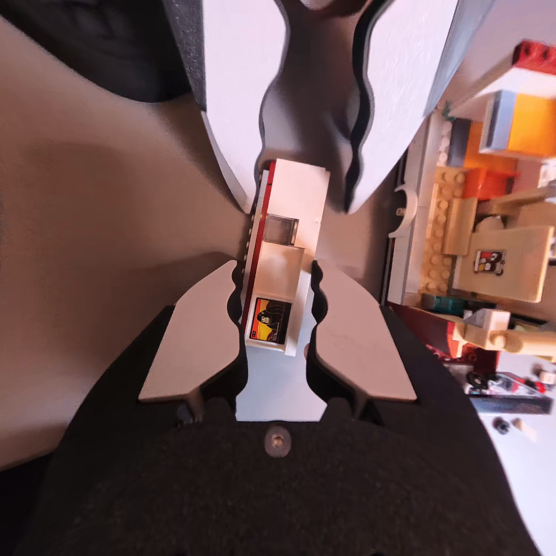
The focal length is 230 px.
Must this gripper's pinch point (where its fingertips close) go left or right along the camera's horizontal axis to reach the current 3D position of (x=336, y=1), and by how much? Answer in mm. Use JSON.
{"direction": "right", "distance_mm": 34}

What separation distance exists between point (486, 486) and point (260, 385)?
127mm

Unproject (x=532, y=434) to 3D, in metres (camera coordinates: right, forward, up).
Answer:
(0.199, 0.182, -0.122)

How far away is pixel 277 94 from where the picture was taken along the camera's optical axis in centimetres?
14.0

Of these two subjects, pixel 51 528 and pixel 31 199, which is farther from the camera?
pixel 31 199

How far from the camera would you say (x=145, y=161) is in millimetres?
136

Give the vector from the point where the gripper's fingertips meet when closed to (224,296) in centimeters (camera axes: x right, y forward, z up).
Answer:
(-2.2, -4.6, -1.6)

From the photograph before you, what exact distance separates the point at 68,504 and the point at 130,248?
123 millimetres

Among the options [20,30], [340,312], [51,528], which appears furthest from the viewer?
[20,30]

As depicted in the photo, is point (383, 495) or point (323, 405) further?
point (323, 405)

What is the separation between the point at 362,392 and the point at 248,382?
0.110 meters

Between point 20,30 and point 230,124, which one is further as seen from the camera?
point 20,30

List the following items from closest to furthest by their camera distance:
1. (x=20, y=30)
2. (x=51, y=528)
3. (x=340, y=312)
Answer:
(x=51, y=528) < (x=340, y=312) < (x=20, y=30)

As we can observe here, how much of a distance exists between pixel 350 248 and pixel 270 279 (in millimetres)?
58

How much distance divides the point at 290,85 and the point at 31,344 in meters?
0.218

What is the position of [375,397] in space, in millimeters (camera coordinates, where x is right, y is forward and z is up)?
(26, 62, -32)

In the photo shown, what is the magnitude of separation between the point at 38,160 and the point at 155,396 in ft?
0.507

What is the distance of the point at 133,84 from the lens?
12.3 cm

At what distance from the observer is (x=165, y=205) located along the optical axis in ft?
0.457

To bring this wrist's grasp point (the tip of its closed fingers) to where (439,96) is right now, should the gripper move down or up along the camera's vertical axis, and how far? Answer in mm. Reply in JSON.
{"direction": "up", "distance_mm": 64}

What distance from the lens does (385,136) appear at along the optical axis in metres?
0.103

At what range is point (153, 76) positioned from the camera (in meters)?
0.121

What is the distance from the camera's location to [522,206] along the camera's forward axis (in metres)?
0.126

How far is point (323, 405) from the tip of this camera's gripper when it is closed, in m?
0.105

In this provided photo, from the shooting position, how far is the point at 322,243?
15.2 cm

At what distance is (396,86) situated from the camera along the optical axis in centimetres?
9.0

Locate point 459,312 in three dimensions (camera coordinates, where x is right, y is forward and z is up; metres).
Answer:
(0.096, 0.124, -0.018)
